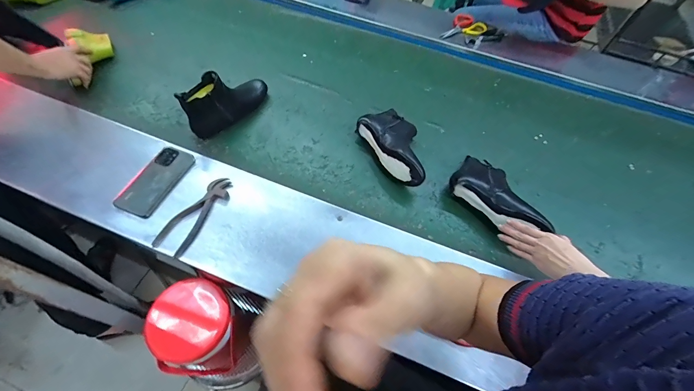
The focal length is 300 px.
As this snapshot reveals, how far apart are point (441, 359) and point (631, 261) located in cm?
53.7

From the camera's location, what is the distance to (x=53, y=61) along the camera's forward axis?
72.9 centimetres

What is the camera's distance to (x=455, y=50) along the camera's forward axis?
3.459 feet

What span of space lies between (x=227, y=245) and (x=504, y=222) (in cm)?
58.7

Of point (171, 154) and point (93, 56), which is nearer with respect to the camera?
point (171, 154)

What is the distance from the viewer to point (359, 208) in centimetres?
69.5

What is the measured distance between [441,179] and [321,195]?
0.989 ft

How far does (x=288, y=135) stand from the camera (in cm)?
80.7

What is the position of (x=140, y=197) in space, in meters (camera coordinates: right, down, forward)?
(-0.428, 0.005, 0.625)

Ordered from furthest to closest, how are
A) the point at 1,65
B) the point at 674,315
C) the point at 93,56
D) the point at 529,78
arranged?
the point at 529,78
the point at 93,56
the point at 1,65
the point at 674,315

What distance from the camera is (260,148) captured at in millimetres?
782

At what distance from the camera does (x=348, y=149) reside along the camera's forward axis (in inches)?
31.40

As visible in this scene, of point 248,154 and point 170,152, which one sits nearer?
point 170,152

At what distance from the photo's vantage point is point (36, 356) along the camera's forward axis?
42.26 inches

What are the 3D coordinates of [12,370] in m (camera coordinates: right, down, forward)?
(-1.181, 0.617, 1.066)

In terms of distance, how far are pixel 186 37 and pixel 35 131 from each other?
1.640ft

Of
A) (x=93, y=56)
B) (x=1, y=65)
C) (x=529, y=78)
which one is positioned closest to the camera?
(x=1, y=65)

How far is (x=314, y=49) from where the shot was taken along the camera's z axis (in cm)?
101.2

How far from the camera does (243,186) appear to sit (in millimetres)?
677

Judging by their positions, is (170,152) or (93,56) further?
(93,56)

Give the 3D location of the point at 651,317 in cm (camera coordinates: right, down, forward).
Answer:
(18.2, 7.3, 18.1)

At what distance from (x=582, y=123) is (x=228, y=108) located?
3.680 feet

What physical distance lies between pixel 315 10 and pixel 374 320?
4.022ft
